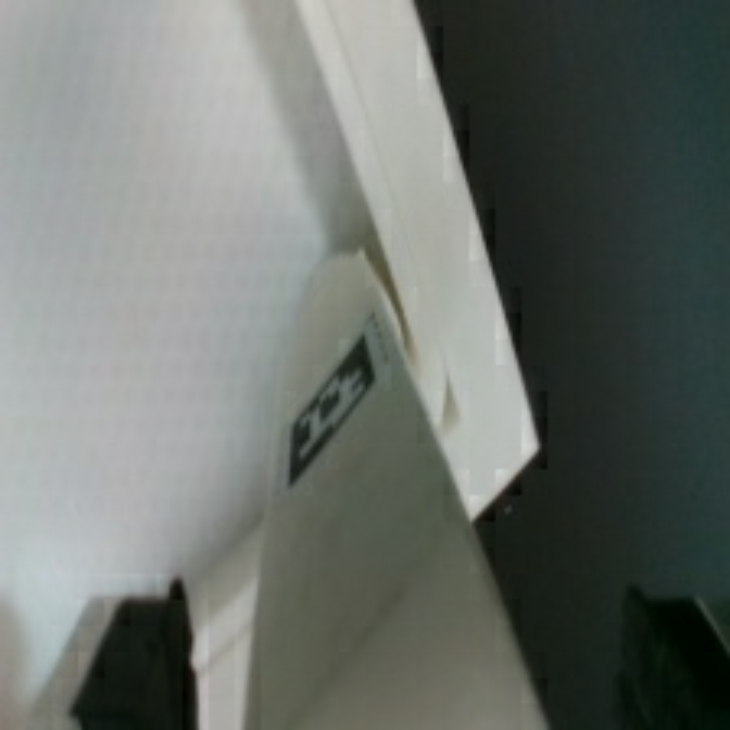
pixel column 83, row 549 z distance from camera: 18.7 cm
pixel column 337, row 141 depth from viewpoint: 17.6 cm
depth reading for pixel column 259, row 350: 18.4 cm
pixel column 11, row 301 vs pixel column 529, row 386 closest: Pixel column 11, row 301
